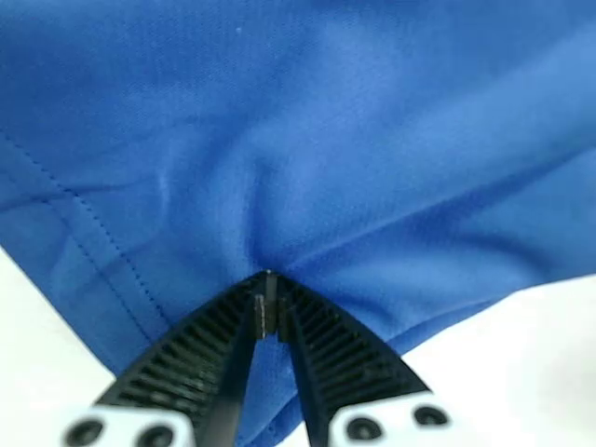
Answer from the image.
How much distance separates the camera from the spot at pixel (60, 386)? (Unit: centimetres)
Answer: Approximately 13.6 cm
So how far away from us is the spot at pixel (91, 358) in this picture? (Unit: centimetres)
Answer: Approximately 13.5 cm
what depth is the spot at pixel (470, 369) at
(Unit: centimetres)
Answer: Approximately 13.0 cm
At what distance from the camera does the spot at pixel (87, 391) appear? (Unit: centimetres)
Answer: Approximately 13.9 cm
